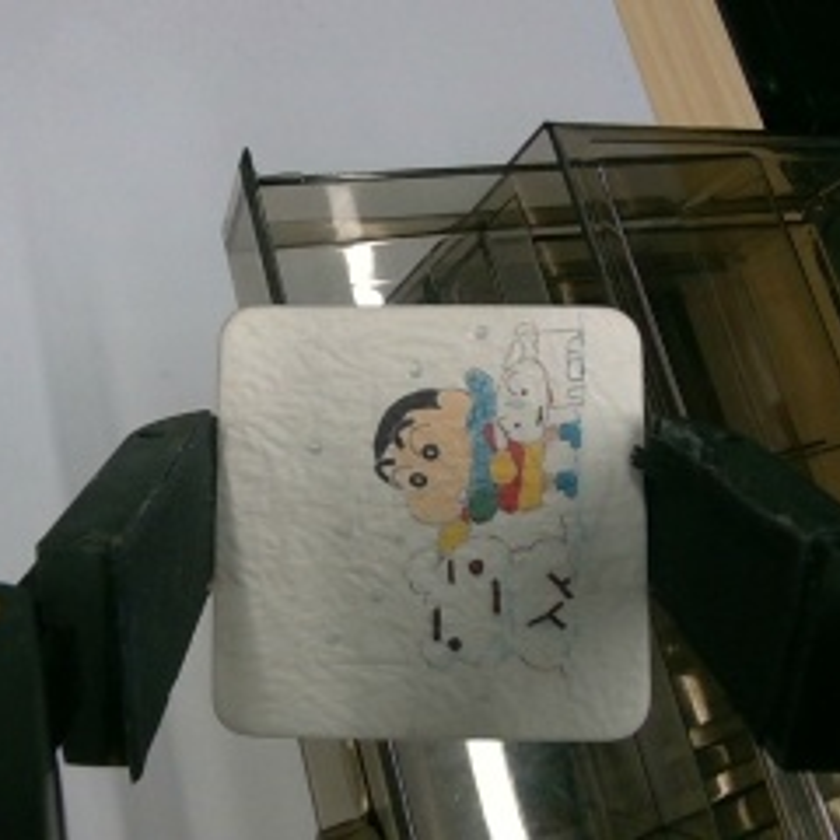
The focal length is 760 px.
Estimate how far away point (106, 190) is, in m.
0.237
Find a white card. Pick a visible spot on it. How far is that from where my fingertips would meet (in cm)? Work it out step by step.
Where the fingertips would meet: at (423, 463), depth ≈ 11.2 cm
White card: at (432, 523), depth ≈ 9.4 cm
Ahead = object depth − fingertip depth = 9.4 − 11.2 = -1.8 cm
Right of the fingertips ≈ 0.0 cm
Down from the fingertips ≈ 0.6 cm
Straight-line distance = √(ahead² + right² + down²) = √((-1.8)² + 0.0² + 0.6²) = 1.9 cm
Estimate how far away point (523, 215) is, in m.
0.175
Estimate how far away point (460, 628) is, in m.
0.093
